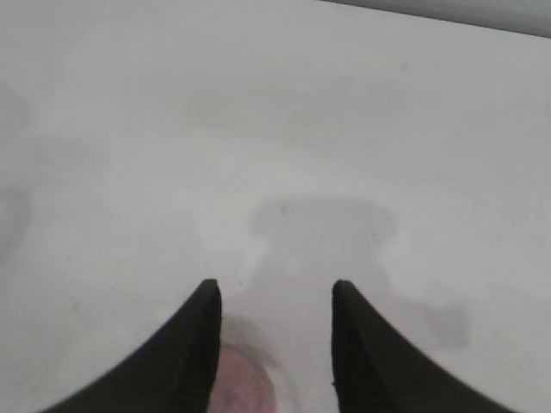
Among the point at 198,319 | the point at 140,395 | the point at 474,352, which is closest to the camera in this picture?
the point at 140,395

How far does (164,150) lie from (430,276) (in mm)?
173

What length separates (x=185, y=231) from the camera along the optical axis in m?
0.265

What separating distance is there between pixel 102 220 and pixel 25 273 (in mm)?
57

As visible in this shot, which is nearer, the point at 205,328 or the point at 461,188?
the point at 205,328

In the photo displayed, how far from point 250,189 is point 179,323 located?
173mm

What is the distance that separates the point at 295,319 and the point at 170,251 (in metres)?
0.084

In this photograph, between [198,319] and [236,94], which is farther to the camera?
[236,94]

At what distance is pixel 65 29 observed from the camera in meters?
0.301

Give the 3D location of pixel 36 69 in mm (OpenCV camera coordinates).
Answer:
(-161, -85, 297)

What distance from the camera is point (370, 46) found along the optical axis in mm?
272

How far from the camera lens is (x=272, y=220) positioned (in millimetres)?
260

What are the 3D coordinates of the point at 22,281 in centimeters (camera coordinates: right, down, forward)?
(-15.5, 5.2, 27.1)

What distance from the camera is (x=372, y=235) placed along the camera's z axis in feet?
0.826

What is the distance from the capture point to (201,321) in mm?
95

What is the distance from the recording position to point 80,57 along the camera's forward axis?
295mm

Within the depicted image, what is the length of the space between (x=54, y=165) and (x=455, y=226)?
24.5cm

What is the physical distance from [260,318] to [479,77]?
0.621 feet

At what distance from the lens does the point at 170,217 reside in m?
0.267

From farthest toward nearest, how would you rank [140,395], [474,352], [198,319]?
1. [474,352]
2. [198,319]
3. [140,395]

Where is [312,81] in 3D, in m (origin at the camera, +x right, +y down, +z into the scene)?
(0.021, -0.071, 0.272)

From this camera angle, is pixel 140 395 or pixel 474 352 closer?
pixel 140 395

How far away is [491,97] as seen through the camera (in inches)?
10.15
